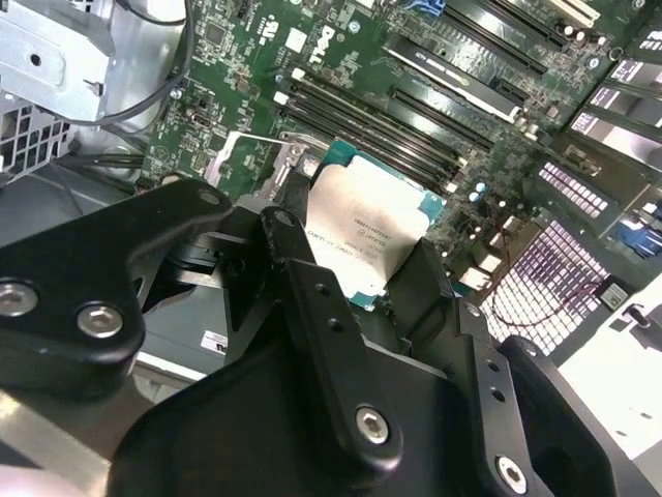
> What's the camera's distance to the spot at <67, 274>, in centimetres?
around 6.4cm
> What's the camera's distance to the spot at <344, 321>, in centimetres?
around 8.1cm
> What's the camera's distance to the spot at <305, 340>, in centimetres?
around 7.3cm
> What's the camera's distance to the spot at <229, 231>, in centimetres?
around 10.6cm
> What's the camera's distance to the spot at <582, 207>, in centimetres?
around 26.5cm
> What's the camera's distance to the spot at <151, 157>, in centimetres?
around 33.7cm
